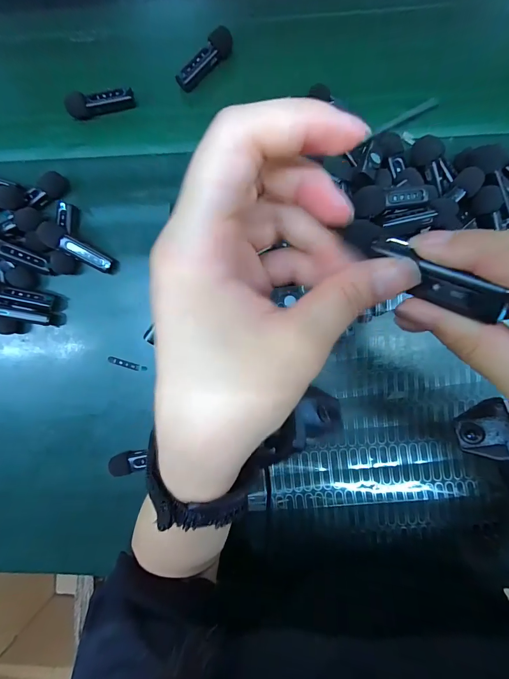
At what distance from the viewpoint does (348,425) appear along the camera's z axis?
0.994 ft

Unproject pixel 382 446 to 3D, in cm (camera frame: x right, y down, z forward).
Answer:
(11.8, 9.8, 30.2)

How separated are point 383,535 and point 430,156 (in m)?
0.33

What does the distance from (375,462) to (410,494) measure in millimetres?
40

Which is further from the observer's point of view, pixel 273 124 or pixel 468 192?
pixel 468 192

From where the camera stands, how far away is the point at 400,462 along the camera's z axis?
301 millimetres

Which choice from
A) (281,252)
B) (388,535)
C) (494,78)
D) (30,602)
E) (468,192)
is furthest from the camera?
(30,602)

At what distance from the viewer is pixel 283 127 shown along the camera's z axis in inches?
3.42

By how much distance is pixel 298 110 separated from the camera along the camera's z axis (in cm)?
8.6

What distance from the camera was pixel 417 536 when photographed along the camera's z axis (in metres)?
0.29

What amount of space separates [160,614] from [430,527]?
9.18 inches

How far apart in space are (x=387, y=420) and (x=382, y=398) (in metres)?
0.02

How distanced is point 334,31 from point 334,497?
1.628 ft

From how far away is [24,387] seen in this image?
0.33 meters

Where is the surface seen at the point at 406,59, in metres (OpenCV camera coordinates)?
(0.169, -0.311, 0.365)

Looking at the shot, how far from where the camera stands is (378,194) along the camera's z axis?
0.750 ft

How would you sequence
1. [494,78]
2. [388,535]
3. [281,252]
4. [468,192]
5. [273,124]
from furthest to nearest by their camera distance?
[494,78]
[388,535]
[468,192]
[281,252]
[273,124]

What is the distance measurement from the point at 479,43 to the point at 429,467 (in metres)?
0.42

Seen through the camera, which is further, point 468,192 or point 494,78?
point 494,78

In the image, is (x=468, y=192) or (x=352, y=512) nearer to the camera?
(x=468, y=192)

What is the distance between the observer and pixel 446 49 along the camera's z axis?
1.144 ft

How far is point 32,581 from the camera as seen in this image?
0.73m

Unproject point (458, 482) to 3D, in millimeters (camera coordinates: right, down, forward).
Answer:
(183, 128, 296)
